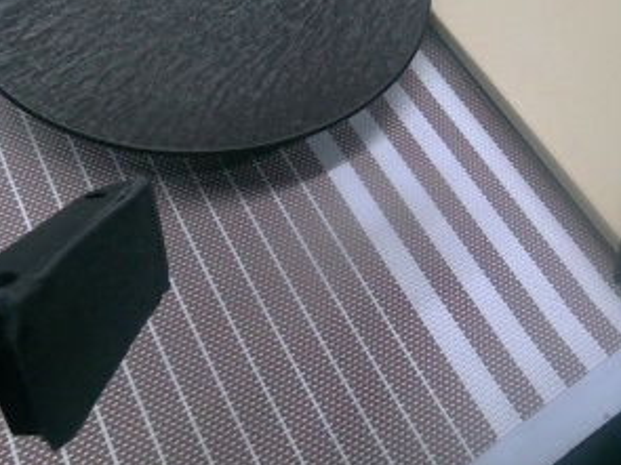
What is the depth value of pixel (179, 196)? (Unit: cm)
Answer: around 19.1 centimetres
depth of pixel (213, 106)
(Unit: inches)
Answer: around 7.6 inches
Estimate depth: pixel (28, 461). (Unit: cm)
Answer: around 15.2 centimetres
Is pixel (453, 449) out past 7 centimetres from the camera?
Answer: yep
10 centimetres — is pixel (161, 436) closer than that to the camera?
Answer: nope
